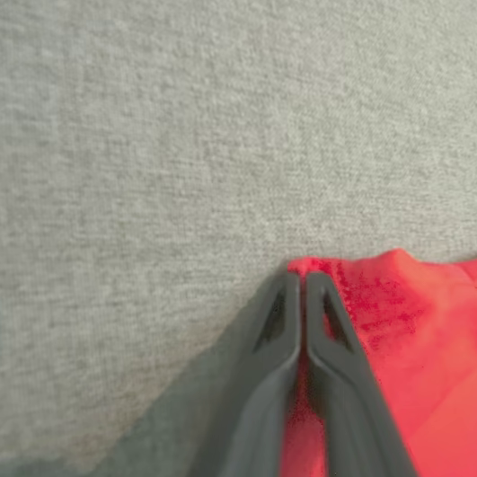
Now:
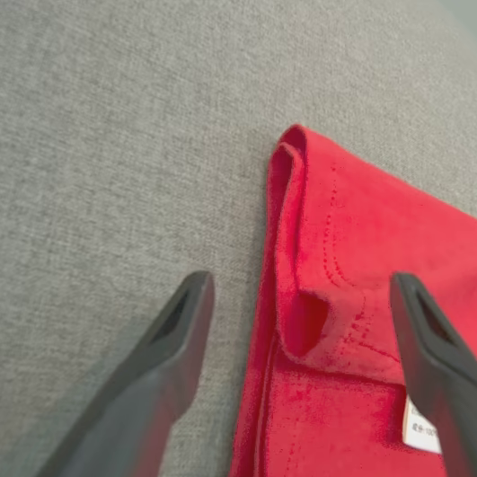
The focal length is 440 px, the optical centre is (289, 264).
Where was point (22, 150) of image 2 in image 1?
out of view
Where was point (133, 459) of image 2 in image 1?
on the gripper
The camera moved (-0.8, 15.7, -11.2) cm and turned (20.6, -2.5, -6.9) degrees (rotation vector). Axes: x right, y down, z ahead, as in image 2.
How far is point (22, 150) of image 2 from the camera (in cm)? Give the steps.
In image 1: out of view, so can't triangulate
Estimated depth ≈ 11.2 cm
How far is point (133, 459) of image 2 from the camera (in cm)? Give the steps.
In image 1: it moves with the camera, so can't triangulate
Estimated depth ≈ 6.4 cm
